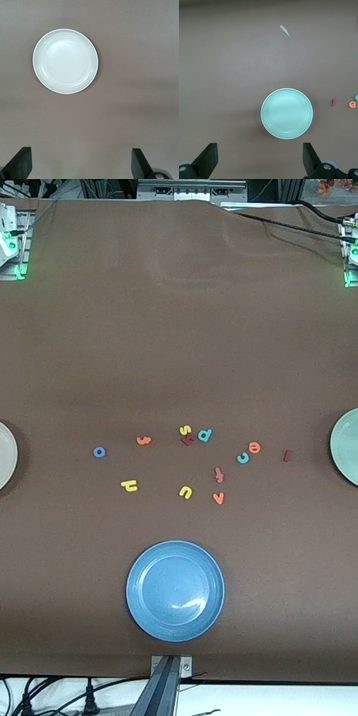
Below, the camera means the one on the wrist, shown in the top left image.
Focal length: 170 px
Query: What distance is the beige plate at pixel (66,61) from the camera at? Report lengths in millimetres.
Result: It's roughly 536 mm from the lens.
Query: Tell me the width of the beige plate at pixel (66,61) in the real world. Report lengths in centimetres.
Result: I'd say 19.9 cm.
